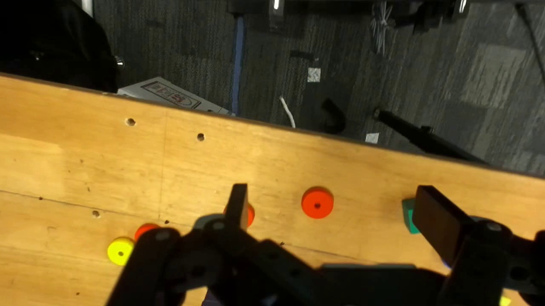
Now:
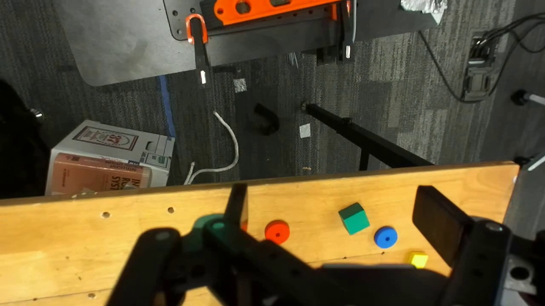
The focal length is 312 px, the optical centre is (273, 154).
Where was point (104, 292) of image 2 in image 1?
[109, 214]
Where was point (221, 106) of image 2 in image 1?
[288, 93]
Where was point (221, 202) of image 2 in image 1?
[259, 144]
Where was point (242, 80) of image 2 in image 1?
[318, 70]
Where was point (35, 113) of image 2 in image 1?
[118, 60]
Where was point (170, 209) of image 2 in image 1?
[200, 135]
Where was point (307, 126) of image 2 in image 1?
[375, 135]
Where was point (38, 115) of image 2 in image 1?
[119, 63]
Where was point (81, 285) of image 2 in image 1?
[88, 197]
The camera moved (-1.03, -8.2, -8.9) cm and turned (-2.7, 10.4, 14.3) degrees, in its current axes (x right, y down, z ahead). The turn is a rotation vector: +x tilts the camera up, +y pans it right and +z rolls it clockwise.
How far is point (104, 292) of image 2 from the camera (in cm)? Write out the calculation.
Match in image 1: (109, 214)
Lens distortion: small
With the camera's turn undone = (109, 214) rotated by (2.7, -10.4, -14.3) degrees = (53, 255)
Disparity in x = 53 - 104 = -51 px
Pixels from centre = 53 - 273 = -220 px
Depth = (focal length × move right - pixels from centre × move ahead) / disparity = (312 × (-1.03) - (-220) × (-8.9)) / (-51) = (-321.36 - 1958) / (-51) = -2279.36 / (-51) = 44.7 cm
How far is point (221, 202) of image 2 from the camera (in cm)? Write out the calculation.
Match in image 1: (259, 144)
Lens distortion: small
With the camera's turn undone = (259, 144) rotated by (2.7, -10.4, -14.3) degrees = (198, 140)
Disparity in y = 140 - 202 = -62 px
Pixels from centre = 140 - 154 = -14 px
Depth = (focal length × move down - pixels from centre × move ahead) / disparity = (312 × (-8.2) - (-14) × (-8.9)) / (-62) = (-2558.4 - 124.6) / (-62) = -2683 / (-62) = 43.3 cm
